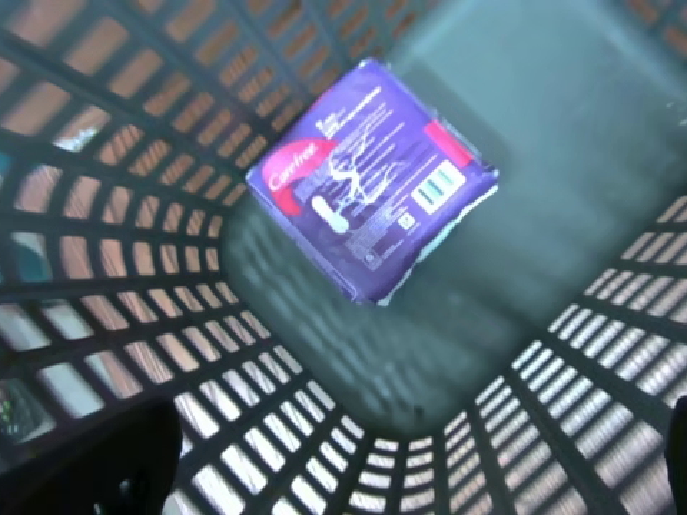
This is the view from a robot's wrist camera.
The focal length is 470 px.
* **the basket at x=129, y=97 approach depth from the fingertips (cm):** 16.9
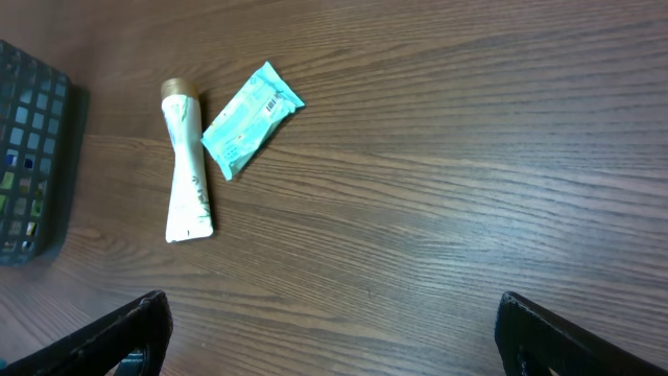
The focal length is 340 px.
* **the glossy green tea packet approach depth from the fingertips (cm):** 33.3
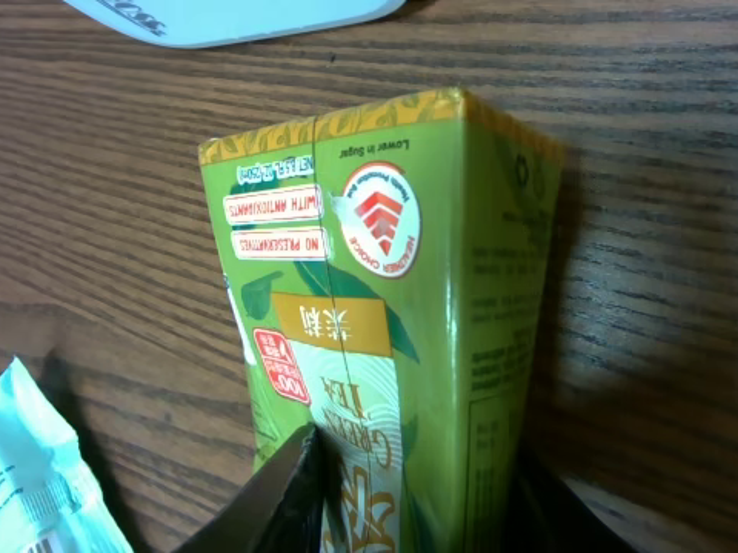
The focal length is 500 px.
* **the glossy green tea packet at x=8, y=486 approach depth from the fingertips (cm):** 3.9
